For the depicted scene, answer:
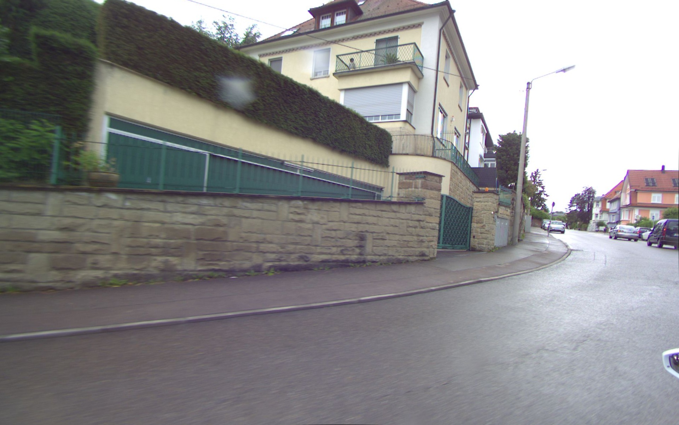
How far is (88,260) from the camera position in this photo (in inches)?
261

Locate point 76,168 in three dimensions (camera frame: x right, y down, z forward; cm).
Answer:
(-550, -94, 722)

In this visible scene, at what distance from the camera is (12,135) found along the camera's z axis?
6.37m

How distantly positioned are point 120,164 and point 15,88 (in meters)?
2.16

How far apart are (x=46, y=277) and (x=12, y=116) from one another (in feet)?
9.60

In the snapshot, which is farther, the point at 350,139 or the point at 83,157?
the point at 350,139

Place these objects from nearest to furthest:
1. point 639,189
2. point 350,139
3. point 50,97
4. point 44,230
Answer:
1. point 44,230
2. point 50,97
3. point 350,139
4. point 639,189

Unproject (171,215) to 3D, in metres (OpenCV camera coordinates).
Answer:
(-3.53, 0.02, 7.22)

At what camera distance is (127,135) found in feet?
26.5

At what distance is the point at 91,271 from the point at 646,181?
8948 centimetres

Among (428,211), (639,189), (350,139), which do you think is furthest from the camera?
(639,189)

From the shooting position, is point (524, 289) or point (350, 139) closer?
point (524, 289)

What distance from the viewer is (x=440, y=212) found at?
13.9 meters

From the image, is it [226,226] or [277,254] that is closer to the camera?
[226,226]

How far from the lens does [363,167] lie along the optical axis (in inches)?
638

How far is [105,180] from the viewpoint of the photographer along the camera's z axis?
692 centimetres

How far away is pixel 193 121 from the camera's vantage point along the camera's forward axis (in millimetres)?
9317

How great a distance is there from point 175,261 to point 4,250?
8.94 feet

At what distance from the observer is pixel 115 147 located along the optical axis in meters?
7.91

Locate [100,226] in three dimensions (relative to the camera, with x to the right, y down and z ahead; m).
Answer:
(-4.64, 0.20, 6.68)

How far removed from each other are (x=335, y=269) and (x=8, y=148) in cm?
687

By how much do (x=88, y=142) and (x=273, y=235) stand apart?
437 cm

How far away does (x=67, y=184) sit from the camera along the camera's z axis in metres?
6.49
